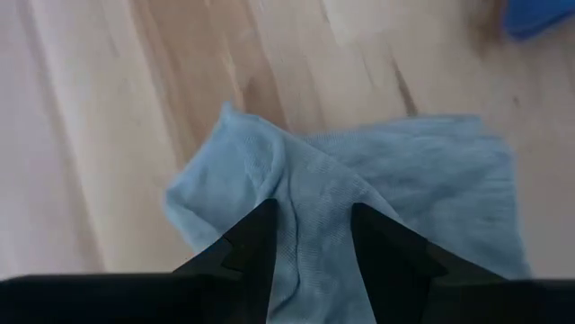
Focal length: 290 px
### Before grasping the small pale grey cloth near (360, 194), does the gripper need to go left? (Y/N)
N

